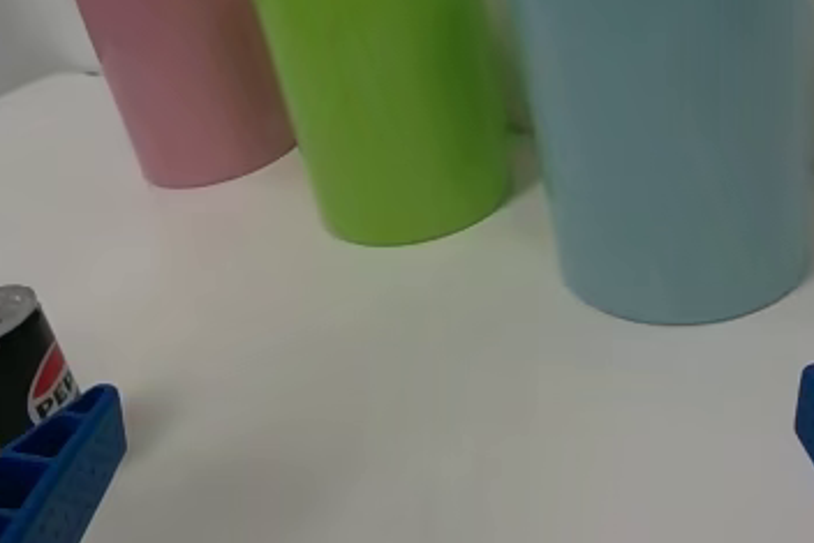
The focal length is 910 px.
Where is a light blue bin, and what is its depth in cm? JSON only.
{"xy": [662, 54], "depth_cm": 42.4}
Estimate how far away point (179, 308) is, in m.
0.61
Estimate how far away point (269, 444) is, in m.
0.47
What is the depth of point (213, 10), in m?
0.74
